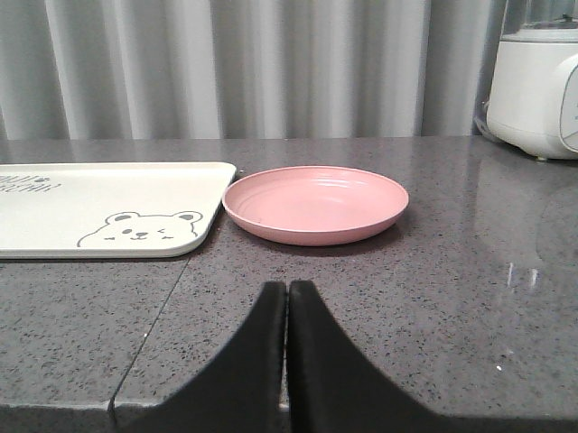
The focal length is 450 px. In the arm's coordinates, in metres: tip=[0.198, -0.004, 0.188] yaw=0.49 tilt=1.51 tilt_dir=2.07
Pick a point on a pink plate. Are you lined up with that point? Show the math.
Pink plate: pixel (316, 206)
Going straight down, the gripper lands: below the image
Error right in the image: about 0.029 m
Error up in the image: about 0.358 m
Image right, in the arm's axes = (cos(yaw), sin(yaw)) = (cos(0.49), sin(0.49)) = (0.882, 0.471)
Image up, in the arm's axes = (-sin(yaw), cos(yaw)) = (-0.471, 0.882)
Move = error right * image right + error up * image up = 0.029 * (0.882, 0.471) + 0.358 * (-0.471, 0.882) = (-0.143, 0.329) m
New position = tip + move = (0.198, -0.004) + (-0.143, 0.329) = (0.055, 0.325) m
Distance to move = sqrt((-0.143)^2 + 0.329^2) = 0.359 m
Lined up (within 0.02 m)? 0.359 >= 0.02, so no
